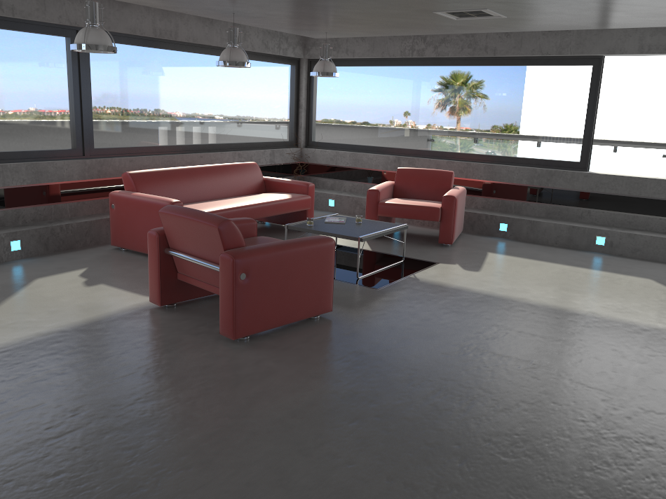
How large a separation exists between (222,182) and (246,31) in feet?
8.62

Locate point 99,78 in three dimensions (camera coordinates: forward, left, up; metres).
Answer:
(7.50, 2.82, 2.08)

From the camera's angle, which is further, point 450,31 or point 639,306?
point 450,31

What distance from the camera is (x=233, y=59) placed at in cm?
678

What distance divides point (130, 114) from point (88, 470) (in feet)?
19.6

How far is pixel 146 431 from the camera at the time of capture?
322 cm

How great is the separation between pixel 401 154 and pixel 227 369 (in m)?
6.56

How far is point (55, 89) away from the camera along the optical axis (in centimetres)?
704

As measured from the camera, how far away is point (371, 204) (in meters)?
8.15

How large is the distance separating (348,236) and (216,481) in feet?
12.2

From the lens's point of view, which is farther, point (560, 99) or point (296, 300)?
point (560, 99)

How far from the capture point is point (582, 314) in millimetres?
5469

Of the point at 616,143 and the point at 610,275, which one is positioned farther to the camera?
the point at 616,143

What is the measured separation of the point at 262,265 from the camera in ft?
14.6

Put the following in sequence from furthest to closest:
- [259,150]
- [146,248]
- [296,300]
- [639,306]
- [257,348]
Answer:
[259,150]
[146,248]
[639,306]
[296,300]
[257,348]

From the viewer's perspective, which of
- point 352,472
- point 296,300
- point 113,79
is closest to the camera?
point 352,472

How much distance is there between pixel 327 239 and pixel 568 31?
5.24m

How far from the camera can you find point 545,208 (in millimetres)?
8692

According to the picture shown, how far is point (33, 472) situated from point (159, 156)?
5949mm

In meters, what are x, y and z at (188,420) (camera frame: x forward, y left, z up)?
(3.36, 0.79, -0.93)

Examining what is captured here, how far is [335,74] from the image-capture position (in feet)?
27.2

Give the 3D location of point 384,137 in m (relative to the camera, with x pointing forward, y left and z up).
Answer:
(10.11, -0.83, 1.82)

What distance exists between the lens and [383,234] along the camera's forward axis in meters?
6.55
